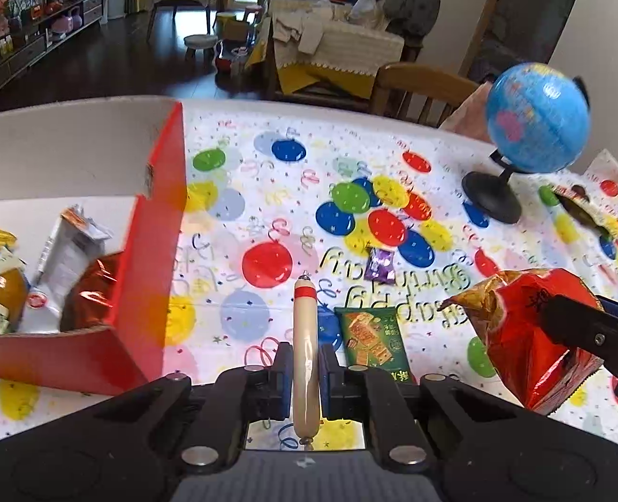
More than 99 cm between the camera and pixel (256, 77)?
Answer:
yes
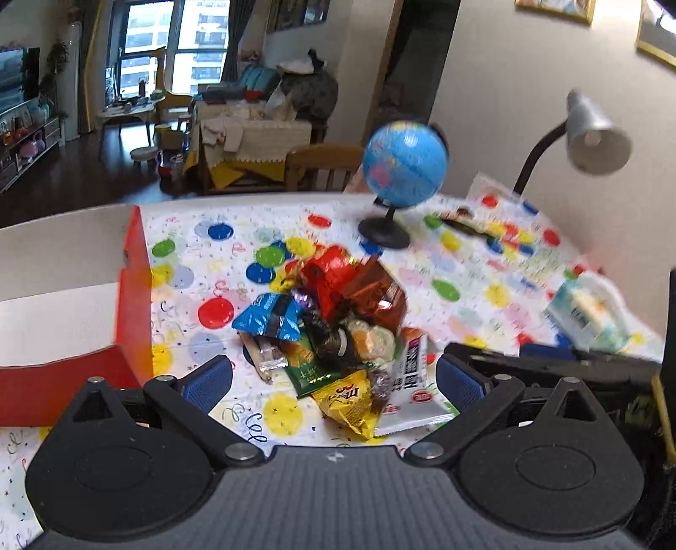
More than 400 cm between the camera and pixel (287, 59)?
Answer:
no
